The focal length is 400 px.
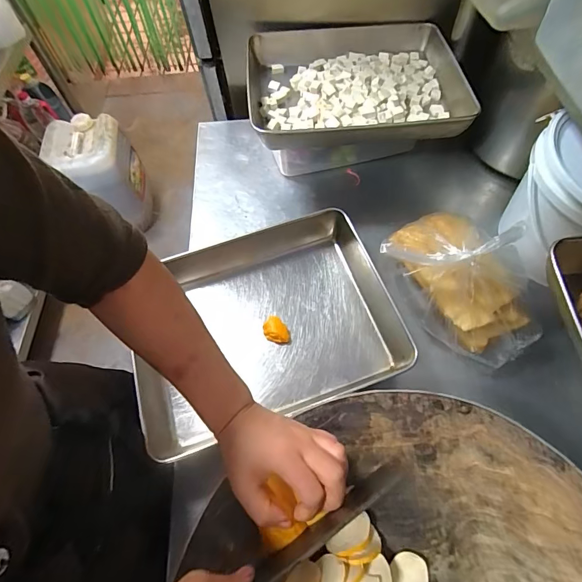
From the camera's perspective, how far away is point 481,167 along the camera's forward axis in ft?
2.303

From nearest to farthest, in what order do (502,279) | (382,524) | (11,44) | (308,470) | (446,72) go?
1. (308,470)
2. (382,524)
3. (502,279)
4. (446,72)
5. (11,44)

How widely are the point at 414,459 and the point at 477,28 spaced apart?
63.6 centimetres

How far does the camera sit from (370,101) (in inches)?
24.38

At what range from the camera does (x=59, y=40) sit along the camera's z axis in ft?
6.006

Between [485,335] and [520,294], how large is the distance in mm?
77

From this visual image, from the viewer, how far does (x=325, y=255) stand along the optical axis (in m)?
0.648

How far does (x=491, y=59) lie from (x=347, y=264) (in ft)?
1.366

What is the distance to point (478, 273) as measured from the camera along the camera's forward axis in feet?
1.725

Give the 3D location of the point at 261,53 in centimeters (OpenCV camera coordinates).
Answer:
(-5.4, -43.8, 69.4)

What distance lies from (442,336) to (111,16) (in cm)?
225.0

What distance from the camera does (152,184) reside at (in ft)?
5.361

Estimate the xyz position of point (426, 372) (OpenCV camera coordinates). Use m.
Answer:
(0.191, 0.111, 0.567)

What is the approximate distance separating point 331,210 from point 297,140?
0.118m

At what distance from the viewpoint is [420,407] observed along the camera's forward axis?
46.6 cm

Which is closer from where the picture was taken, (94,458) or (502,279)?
(94,458)

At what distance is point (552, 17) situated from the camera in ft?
1.309

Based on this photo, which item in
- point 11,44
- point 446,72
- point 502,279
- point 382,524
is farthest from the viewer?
point 11,44

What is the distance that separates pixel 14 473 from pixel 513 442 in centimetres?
45.4

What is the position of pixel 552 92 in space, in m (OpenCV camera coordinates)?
(0.408, -0.310, 0.589)

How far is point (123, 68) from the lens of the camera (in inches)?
76.12

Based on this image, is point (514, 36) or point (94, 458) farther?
point (514, 36)

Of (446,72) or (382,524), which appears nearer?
(382,524)
